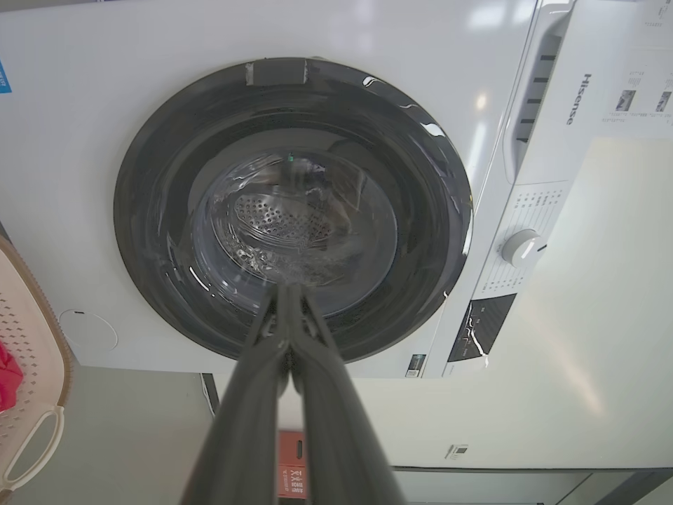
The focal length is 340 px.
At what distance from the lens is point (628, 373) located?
43.60 inches

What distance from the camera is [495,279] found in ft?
1.91

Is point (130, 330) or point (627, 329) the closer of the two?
point (130, 330)

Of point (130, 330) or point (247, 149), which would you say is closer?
point (247, 149)

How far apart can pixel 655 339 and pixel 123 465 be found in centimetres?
151.2

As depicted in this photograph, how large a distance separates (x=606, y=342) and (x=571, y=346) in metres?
0.09

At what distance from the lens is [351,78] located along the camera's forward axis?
381 mm

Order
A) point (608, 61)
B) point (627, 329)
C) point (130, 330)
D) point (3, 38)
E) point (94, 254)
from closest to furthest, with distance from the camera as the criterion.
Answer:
point (3, 38)
point (608, 61)
point (94, 254)
point (130, 330)
point (627, 329)

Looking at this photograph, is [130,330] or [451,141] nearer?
[451,141]

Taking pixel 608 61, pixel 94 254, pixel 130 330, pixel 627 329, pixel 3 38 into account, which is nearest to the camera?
pixel 3 38

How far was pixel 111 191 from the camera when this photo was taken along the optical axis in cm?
44.2

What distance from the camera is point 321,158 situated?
0.46m

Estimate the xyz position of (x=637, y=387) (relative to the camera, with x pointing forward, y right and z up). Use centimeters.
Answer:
(114.9, 95.5, -43.0)

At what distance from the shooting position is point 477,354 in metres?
0.68

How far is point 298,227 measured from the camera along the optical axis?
53.1 centimetres

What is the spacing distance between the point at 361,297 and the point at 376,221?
5.12 inches

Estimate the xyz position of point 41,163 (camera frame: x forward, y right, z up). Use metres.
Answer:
(0.417, -0.396, 0.123)

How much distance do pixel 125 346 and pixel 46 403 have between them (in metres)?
0.18

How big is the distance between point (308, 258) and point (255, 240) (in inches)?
3.56

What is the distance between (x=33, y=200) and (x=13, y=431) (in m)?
0.32

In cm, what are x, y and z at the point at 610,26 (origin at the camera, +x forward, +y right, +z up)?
(40.8, 30.2, 25.0)

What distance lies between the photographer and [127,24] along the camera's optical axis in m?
0.35

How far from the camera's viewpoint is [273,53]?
14.93 inches
